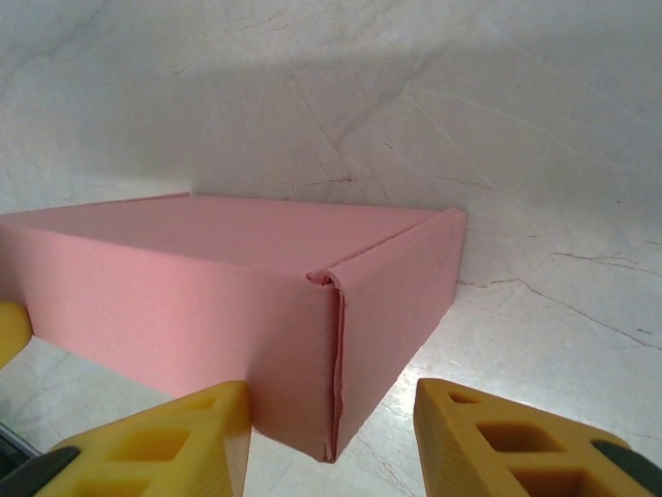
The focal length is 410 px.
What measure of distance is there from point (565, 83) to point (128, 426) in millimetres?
163

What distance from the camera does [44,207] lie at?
0.32m

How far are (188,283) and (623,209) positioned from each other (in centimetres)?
14.1

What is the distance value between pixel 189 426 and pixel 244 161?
0.541ft

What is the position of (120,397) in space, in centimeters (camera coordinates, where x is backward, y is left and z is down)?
(-30.3, 15.4, 11.0)

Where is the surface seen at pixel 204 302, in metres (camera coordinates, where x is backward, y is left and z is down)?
(-0.093, 0.028, 0.012)

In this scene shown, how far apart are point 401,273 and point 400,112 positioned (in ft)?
0.30

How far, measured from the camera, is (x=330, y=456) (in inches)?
3.33

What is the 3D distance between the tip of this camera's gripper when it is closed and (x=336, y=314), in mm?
28

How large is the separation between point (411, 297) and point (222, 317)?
0.172ft

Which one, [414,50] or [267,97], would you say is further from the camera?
[267,97]

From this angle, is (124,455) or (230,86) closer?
(124,455)

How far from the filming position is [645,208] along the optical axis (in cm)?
13.3

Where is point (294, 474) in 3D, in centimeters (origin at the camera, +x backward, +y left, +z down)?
(-22.6, 1.8, 12.6)

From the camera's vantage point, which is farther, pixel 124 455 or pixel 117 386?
pixel 117 386

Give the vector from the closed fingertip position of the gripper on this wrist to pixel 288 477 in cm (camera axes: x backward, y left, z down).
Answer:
(-13.6, 2.3, 9.4)

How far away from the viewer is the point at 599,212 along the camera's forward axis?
0.458 ft

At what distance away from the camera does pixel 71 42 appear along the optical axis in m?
0.28

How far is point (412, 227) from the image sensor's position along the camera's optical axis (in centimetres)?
12.7

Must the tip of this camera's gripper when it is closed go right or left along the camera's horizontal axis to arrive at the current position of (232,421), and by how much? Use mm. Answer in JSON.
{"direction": "left", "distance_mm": 19}

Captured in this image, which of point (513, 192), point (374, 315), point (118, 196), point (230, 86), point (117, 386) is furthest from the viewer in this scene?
point (117, 386)

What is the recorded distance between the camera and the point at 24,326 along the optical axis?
139 millimetres

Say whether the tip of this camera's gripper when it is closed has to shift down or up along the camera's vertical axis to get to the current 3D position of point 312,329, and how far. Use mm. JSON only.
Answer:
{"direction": "up", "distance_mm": 20}

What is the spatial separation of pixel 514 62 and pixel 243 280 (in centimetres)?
12.9

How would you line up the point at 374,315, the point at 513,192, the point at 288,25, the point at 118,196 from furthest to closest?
the point at 118,196 > the point at 288,25 > the point at 513,192 > the point at 374,315

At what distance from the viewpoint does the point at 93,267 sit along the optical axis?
0.11 metres

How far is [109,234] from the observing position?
119 millimetres
